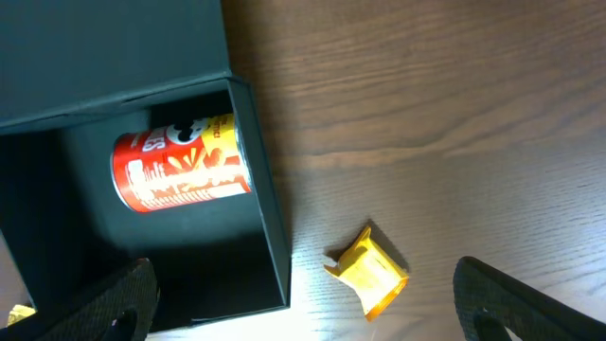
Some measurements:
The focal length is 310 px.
The estimated depth of pixel 50,136 from the camera is 0.282 m.
The nearer to the camera, of pixel 95,108 and pixel 217,324, is pixel 95,108.
Pixel 217,324 and pixel 197,260 sit about 0.080 m from each other.
Pixel 197,260 is at a depth of 0.315 m.
The range from the camera to pixel 46,81 is 0.216 m.
Relative to the camera, pixel 339,295 sits at a depth of 0.329 m.
